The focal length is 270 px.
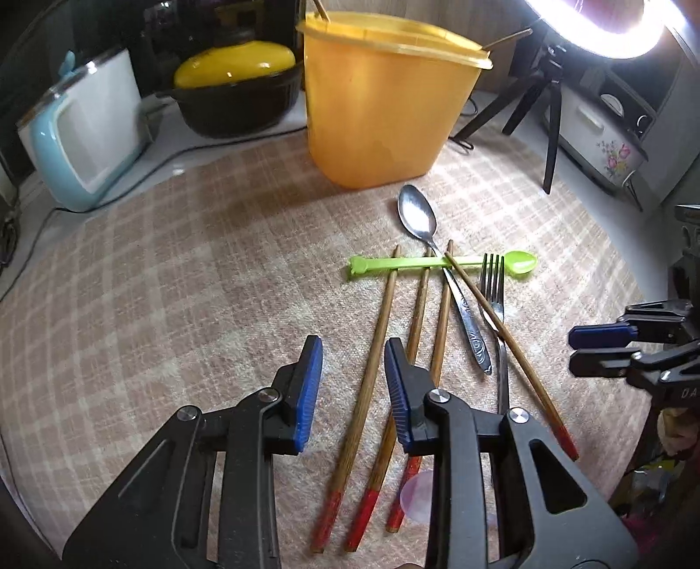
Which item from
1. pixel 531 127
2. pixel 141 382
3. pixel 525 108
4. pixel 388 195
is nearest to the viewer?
pixel 141 382

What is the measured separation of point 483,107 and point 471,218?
0.357 meters

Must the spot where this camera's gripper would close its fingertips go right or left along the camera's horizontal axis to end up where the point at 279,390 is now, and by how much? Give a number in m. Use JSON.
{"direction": "left", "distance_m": 0.023}

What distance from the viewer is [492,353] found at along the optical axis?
0.171 m

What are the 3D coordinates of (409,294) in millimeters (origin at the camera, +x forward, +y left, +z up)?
(187, -42, -13)

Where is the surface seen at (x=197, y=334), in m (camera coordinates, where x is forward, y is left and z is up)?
(0.154, 0.100, -0.039)

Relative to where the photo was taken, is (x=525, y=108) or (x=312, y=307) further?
(x=525, y=108)

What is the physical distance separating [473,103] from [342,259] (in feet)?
1.496

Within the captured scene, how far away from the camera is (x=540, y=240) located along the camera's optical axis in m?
0.235

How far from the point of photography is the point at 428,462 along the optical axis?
0.429 ft

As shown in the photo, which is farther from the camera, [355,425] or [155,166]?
[155,166]

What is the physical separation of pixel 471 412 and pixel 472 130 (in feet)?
1.138

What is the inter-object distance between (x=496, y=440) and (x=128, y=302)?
0.235 metres

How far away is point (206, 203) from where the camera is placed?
0.206 m

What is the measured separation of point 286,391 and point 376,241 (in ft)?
0.480

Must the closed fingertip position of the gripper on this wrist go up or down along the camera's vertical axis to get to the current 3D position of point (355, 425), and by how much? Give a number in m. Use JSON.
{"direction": "down", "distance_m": 0.053}

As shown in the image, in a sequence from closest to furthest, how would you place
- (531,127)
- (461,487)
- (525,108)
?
(461,487) < (525,108) < (531,127)

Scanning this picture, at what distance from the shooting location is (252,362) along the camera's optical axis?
151mm

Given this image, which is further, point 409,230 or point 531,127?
point 531,127

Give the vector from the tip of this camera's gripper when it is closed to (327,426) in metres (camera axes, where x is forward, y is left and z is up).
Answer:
(0.008, 0.013, -0.053)

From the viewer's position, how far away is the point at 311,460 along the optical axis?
0.418ft

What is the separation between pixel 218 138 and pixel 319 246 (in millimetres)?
192

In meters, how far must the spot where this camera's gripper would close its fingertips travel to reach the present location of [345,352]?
0.034

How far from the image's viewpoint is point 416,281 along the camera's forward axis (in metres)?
0.193

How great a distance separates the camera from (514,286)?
0.664 feet

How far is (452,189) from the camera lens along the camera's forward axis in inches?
9.83

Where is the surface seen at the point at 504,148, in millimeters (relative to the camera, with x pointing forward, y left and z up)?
(322, -233, 192)
